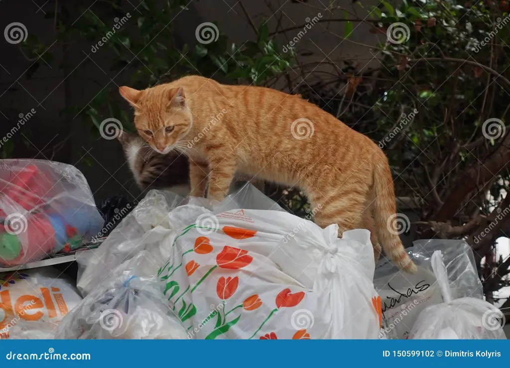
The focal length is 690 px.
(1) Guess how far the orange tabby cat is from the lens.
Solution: 1075 mm
